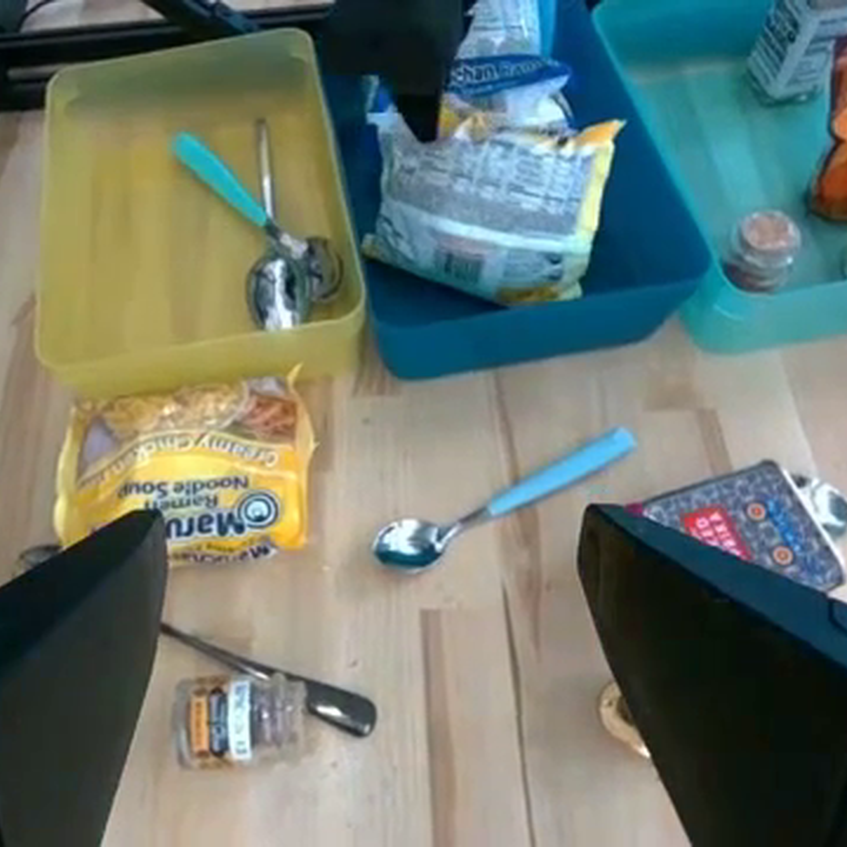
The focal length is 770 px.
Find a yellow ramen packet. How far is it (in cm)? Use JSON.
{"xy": [194, 450], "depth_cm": 40.5}
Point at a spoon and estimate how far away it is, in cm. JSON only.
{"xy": [412, 539], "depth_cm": 40.2}
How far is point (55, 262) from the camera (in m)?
0.48
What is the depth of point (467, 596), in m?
0.40
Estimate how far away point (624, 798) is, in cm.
34.8
